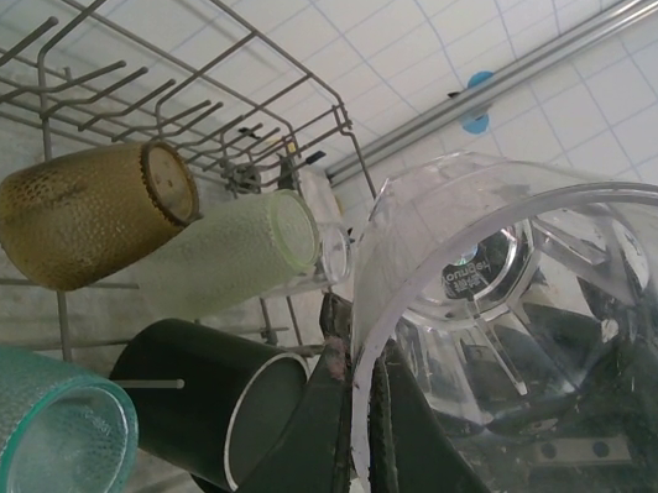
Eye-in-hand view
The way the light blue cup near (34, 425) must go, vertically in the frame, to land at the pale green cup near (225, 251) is up.
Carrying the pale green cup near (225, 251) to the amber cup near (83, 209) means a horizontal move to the left in the frame.
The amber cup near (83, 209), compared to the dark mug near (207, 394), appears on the left side in the image.
